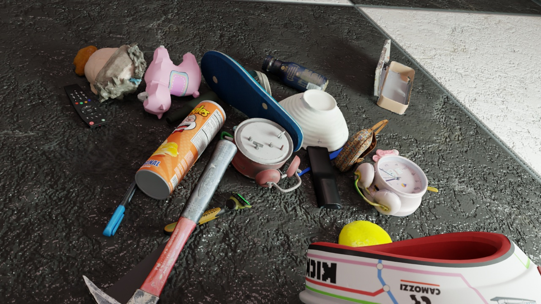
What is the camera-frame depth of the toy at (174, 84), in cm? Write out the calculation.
Edges: (160, 45), (160, 118)
True size across the view: about 14.8 cm
Size in pixels = 118 - 45 = 73 px
Focal length: about 390 px
Distance from the camera = focal length * true size / size in pixels = 390 * 14.8 / 73 = 79.1 cm
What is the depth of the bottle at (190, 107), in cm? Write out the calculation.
Edges: (166, 120), (216, 94)
True size across the view: about 11.2 cm
Size in pixels = sqrt((216 - 166)^2 + (120 - 94)^2) = 56 px
Distance from the camera = focal length * true size / size in pixels = 390 * 11.2 / 56 = 78.0 cm
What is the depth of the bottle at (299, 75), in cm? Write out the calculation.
Edges: (263, 61), (325, 89)
True size across the view: about 16.3 cm
Size in pixels = sqrt((325 - 263)^2 + (89 - 61)^2) = 68 px
Distance from the camera = focal length * true size / size in pixels = 390 * 16.3 / 68 = 93.5 cm
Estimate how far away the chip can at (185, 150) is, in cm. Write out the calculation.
Edges: (217, 103), (145, 193)
True size across the view: about 20.1 cm
Size in pixels = sqrt((217 - 145)^2 + (193 - 103)^2) = 115 px
Distance from the camera = focal length * true size / size in pixels = 390 * 20.1 / 115 = 68.2 cm
